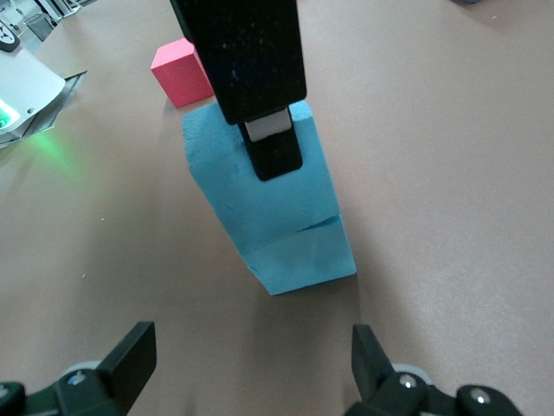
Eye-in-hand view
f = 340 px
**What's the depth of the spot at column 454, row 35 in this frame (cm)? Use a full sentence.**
The range from the camera to the spot at column 454, row 35 is 35.9 cm.

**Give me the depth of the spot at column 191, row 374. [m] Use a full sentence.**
Along the camera's viewing axis, the spot at column 191, row 374 is 0.215 m out.

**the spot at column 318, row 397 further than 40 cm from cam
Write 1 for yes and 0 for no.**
0

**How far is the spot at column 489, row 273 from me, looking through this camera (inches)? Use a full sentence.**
Seen from the camera, the spot at column 489, row 273 lies at a depth of 7.8 in.

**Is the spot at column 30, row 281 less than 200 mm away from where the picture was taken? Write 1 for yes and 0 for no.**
0

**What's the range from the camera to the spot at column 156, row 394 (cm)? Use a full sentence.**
The spot at column 156, row 394 lies at roughly 21.5 cm from the camera.

